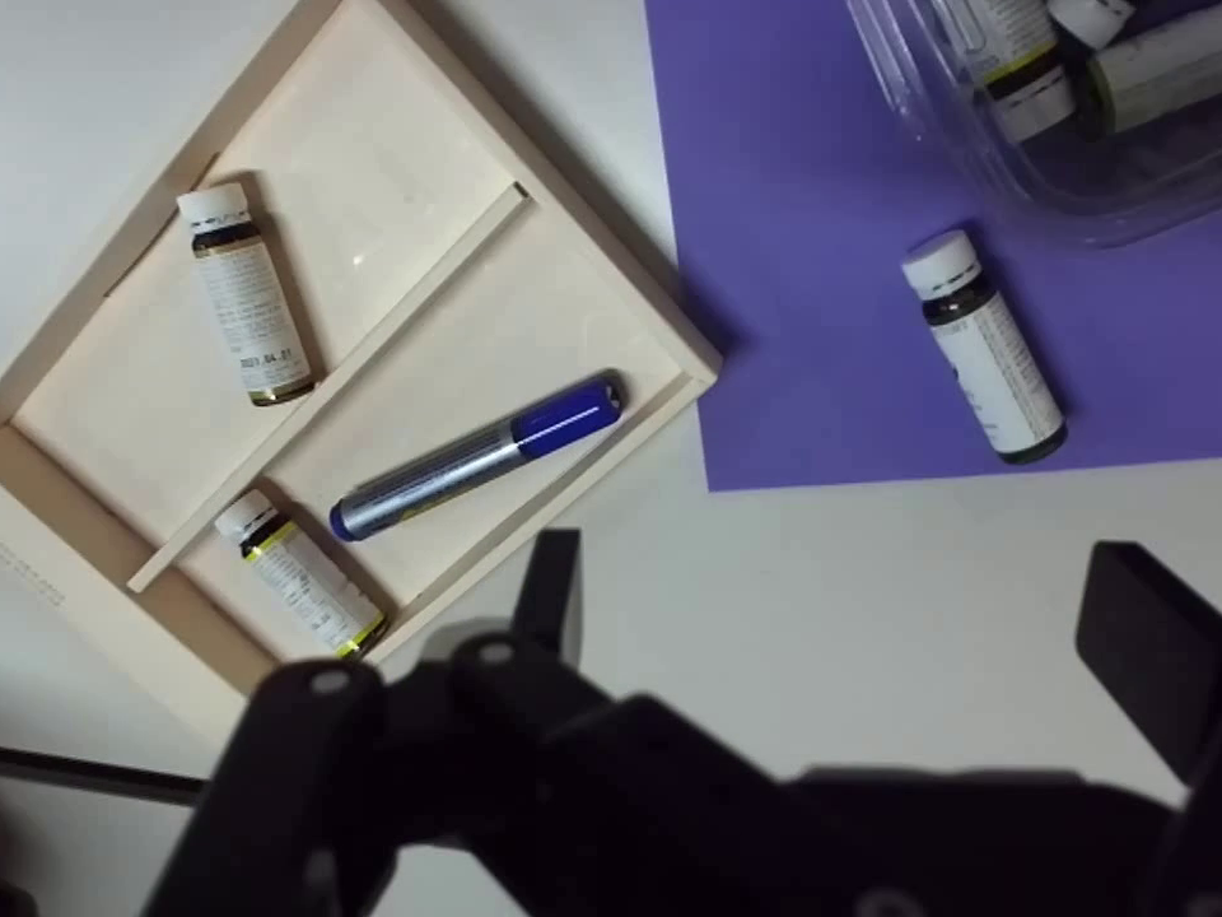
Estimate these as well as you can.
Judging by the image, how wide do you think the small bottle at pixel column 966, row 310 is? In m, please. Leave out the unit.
0.023
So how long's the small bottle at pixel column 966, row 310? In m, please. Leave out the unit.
0.082
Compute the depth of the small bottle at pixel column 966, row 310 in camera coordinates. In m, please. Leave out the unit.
0.293
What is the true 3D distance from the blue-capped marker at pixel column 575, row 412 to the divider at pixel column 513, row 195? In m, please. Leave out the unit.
0.078
